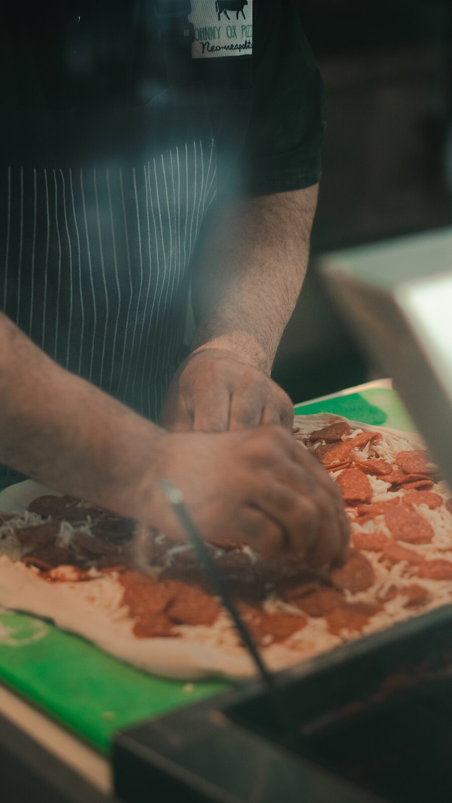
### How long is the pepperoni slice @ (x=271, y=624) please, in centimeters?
Around 4.2 centimeters long.

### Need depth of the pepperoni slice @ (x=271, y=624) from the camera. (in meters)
Depth: 0.937 meters.

